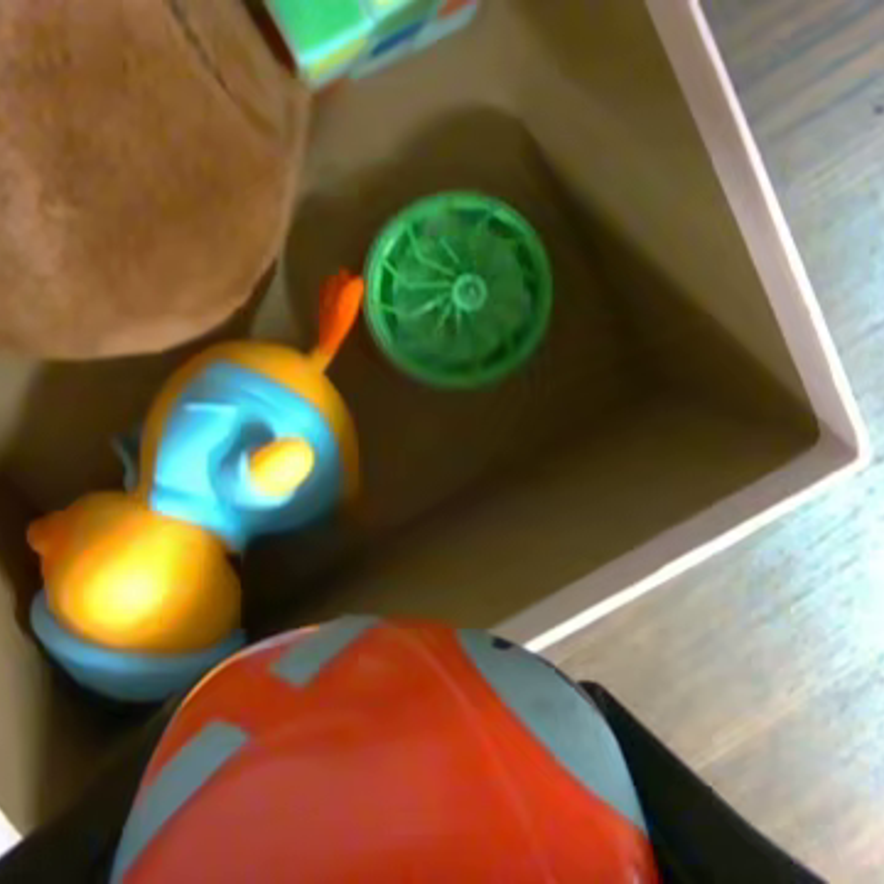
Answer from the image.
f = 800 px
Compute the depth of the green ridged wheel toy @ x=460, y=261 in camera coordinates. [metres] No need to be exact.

approximately 0.21 metres

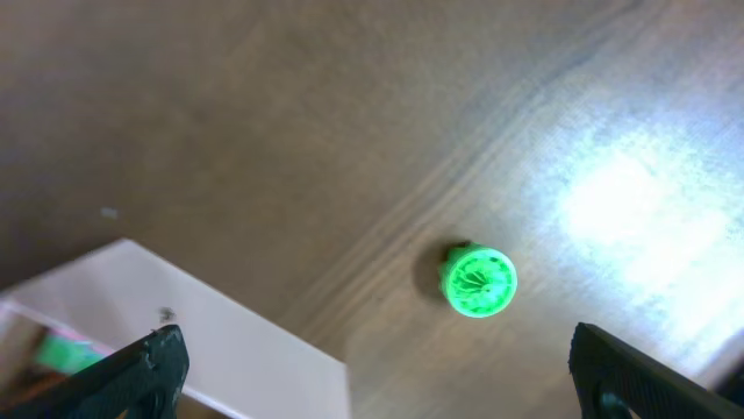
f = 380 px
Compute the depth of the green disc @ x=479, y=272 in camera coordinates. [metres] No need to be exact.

approximately 0.27 metres

